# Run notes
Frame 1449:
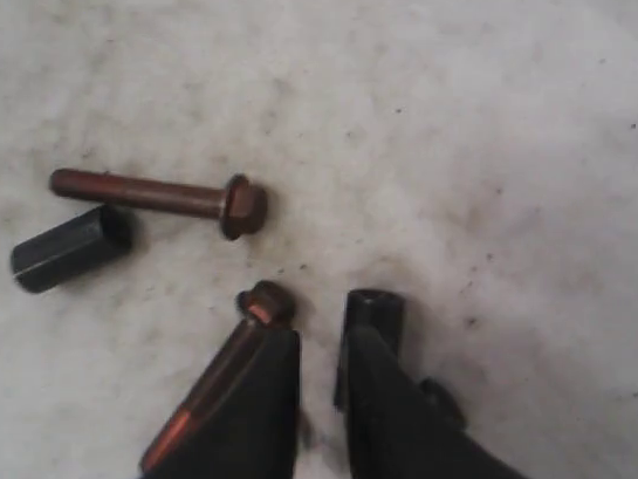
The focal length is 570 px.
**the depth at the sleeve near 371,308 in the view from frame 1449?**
About 16.7cm from the camera.

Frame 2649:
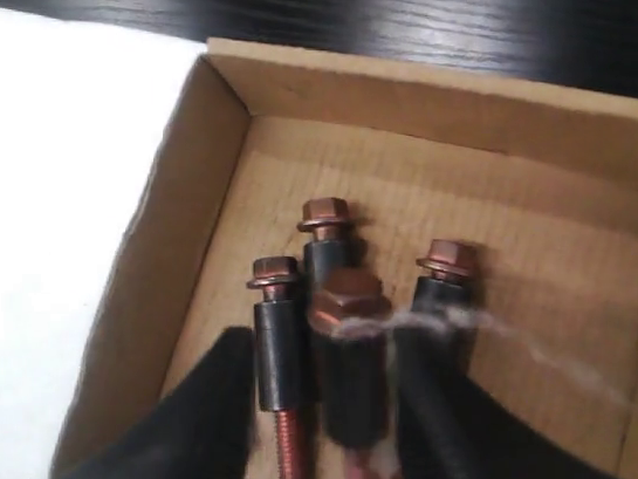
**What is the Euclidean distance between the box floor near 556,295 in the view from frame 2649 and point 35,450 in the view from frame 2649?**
roughly 20.5cm

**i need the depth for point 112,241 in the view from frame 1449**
Around 18.4cm.

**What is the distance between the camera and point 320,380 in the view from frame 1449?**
It's 18.7cm away.

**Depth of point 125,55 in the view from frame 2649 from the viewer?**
Its depth is about 25.9cm.

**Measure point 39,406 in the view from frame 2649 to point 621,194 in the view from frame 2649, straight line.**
Just about 23.1cm.

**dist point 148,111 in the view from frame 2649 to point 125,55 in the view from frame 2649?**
approx 3.2cm

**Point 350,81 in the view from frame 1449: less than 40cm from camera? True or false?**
true

